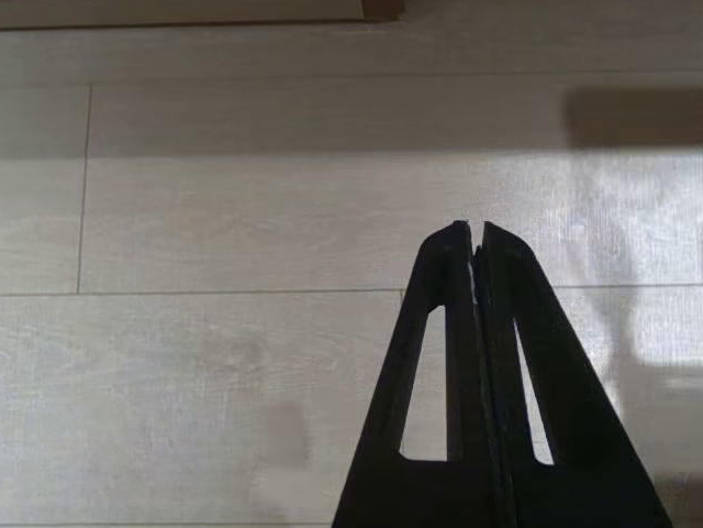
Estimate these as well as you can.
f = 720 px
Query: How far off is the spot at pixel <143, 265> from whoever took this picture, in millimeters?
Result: The range from the camera to the spot at pixel <143, 265> is 655 millimeters.
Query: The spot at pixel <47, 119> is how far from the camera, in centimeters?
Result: The estimated depth of the spot at pixel <47, 119> from the camera is 68.8 centimeters.
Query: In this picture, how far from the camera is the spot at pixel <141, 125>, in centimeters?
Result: Along the camera's viewing axis, the spot at pixel <141, 125> is 67.7 centimeters out.
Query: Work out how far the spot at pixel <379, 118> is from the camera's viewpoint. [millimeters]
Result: Seen from the camera, the spot at pixel <379, 118> lies at a depth of 653 millimeters.
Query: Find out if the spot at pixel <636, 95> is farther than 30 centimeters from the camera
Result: Yes.
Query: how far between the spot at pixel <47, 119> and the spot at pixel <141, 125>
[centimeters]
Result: The real-world distance between the spot at pixel <47, 119> and the spot at pixel <141, 125> is approximately 8.9 centimeters.
